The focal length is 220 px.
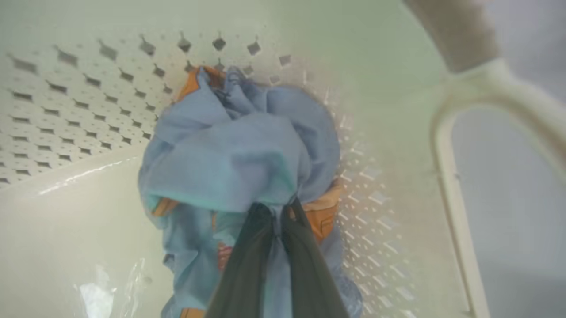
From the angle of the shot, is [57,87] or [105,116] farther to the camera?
[105,116]

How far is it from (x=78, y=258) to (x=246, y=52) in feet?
0.65

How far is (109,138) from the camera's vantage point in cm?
13.6

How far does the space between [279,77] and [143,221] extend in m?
0.16

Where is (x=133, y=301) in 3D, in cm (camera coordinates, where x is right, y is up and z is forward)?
(-12.1, -10.6, 16.6)

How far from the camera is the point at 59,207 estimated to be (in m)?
0.16

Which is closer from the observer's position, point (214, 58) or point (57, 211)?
point (214, 58)

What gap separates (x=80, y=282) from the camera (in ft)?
0.52

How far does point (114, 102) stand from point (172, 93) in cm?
2.9

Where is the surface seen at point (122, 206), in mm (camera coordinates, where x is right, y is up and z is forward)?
(-130, -29, 168)

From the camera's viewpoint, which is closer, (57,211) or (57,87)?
(57,87)

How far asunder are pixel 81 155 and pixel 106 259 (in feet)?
0.28

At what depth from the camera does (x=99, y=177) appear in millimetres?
162

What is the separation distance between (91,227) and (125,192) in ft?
0.12

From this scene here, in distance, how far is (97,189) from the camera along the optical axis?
0.16 metres

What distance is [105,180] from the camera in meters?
0.16

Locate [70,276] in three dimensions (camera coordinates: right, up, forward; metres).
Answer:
(-0.166, -0.083, 0.157)

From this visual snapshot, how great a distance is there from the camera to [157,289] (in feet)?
0.56

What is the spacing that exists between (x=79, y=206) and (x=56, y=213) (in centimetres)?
1.7

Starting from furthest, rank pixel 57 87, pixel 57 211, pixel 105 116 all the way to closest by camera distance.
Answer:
pixel 57 211
pixel 105 116
pixel 57 87

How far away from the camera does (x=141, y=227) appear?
0.17 metres

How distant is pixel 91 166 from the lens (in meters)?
0.16

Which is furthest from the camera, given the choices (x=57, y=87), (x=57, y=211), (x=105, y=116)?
(x=57, y=211)
